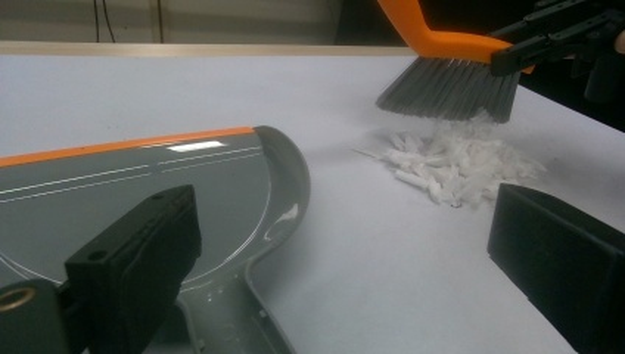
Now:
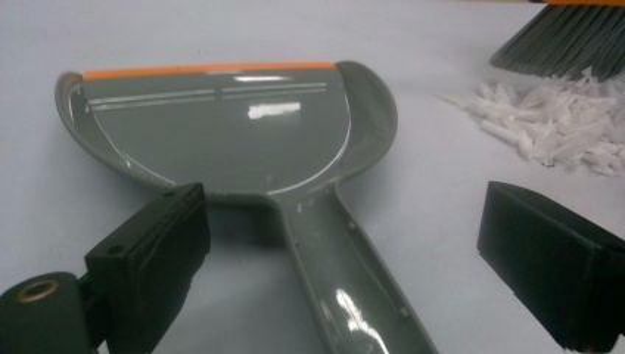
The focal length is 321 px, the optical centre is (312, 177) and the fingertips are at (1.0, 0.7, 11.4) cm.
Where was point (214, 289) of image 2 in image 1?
out of view
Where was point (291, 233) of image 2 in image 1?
[195, 336]
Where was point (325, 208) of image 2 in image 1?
[234, 297]
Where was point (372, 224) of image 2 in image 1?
[292, 297]
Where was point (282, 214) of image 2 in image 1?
[186, 316]
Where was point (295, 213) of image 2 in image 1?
[205, 304]
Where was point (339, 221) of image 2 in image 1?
[250, 310]
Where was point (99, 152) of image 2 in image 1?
out of view
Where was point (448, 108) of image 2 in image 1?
[365, 161]
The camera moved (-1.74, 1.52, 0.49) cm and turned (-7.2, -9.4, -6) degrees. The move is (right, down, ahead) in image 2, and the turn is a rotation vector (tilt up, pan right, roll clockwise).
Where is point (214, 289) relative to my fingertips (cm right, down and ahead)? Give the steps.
In image 1: out of view, so can't triangulate
Depth by eye ≈ 13.2 cm
Right of the camera = (x − centre x) × depth / focal length = (214 − 312) × 13.2 / 321 = -4.0 cm
Down from the camera = (y − centre y) × depth / focal length = (289 − 177) × 13.2 / 321 = 4.6 cm
Offset = (right, down, depth) − fingertips = (-4.0, 4.6, 13.2) − (1.0, 0.7, 11.4) = (-5.0, 3.9, 1.8) cm
Between the fingers? no
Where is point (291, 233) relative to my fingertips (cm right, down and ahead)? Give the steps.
In image 1: (195, 336)
Lens distortion: small
With the camera's turn undone = (195, 336) rotated by (7.2, 9.4, 6) degrees = (244, 274)
Shift in x = 244 − 291 = -47 px
Pixels from centre = 244 − 312 = -68 px
Depth = (focal length × move right − pixels from centre × move ahead) / shift = (321 × (-1.74) − (-68) × 0.49) / (-47) = (-558.54 − (-33.32)) / (-47) = -525.22 / (-47) = 11.2 cm
Right of the camera = (x − centre x) × depth / focal length = (291 − 312) × 11.2 / 321 = -0.7 cm
Down from the camera = (y − centre y) × depth / focal length = (233 − 177) × 11.2 / 321 = 2.0 cm
Offset = (right, down, depth) − fingertips = (-0.7, 2.0, 11.2) − (1.0, 0.7, 11.4) = (-1.7, 1.3, -0.2) cm
Between the fingers? maybe
